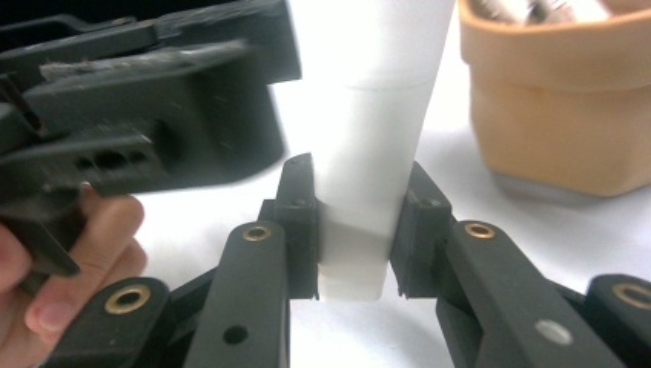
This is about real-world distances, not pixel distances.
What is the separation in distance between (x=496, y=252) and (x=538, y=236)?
0.074m

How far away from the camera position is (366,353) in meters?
0.128

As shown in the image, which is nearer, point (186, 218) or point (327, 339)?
point (327, 339)

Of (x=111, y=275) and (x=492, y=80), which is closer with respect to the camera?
(x=492, y=80)

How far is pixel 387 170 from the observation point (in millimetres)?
70

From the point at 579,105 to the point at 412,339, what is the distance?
0.093 m

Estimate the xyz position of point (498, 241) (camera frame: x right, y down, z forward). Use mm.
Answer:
(36, 12, 69)

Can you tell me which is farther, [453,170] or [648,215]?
[453,170]

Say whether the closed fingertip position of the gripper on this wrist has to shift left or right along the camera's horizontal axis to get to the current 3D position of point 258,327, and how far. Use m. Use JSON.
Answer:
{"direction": "left", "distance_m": 0.018}

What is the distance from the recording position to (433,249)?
0.254 feet

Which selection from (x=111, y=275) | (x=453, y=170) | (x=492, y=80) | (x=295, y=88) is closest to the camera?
(x=492, y=80)

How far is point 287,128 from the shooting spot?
234 millimetres

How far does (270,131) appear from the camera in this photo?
0.062 m

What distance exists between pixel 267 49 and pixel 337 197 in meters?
0.050

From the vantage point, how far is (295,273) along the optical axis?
0.078 meters

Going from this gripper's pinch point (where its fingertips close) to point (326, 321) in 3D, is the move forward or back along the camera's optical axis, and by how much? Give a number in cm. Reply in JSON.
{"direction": "forward", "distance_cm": 3.0}

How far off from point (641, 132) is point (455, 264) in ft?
0.223

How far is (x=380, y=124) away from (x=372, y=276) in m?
0.046

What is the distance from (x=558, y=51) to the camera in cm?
7.6

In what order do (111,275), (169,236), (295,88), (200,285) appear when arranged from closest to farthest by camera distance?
1. (200,285)
2. (111,275)
3. (169,236)
4. (295,88)

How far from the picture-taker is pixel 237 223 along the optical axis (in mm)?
205

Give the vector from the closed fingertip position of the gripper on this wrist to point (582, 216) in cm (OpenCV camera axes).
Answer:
(8.5, 0.6, 0.8)

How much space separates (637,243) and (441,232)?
0.274ft

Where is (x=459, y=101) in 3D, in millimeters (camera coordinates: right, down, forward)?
(71, -43, 176)

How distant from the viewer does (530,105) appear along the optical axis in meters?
0.094

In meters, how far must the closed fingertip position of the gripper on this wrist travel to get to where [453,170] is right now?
0.067

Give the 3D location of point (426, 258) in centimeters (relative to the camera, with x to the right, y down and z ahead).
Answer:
(2.4, 1.8, 7.8)
